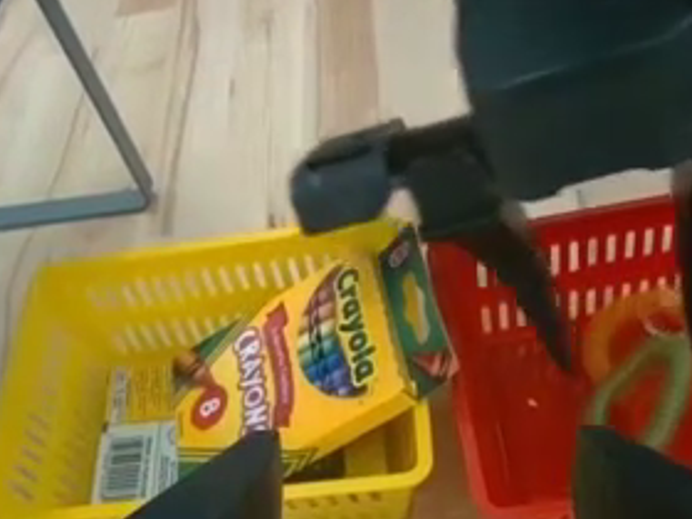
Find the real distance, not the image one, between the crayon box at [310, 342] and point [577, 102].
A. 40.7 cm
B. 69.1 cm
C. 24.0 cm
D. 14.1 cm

D

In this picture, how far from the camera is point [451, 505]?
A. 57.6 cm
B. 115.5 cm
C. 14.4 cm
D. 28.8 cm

D

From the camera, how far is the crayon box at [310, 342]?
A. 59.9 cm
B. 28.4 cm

B

